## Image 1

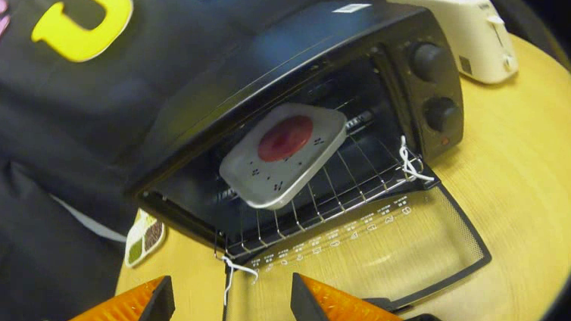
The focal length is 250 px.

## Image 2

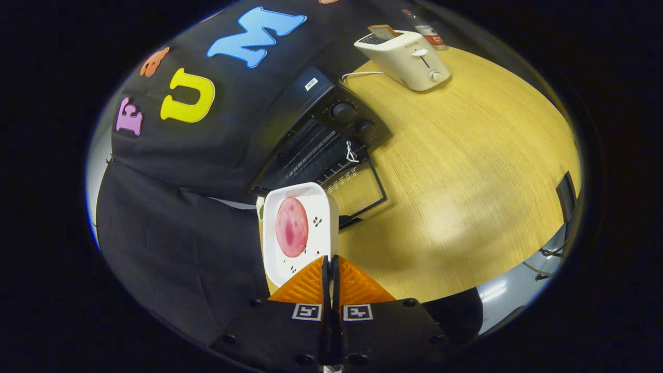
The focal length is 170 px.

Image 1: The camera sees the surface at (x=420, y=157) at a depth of 22.1 cm.
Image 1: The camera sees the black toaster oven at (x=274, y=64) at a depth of 17.3 cm.
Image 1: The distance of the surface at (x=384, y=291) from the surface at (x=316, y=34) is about 25.7 cm.
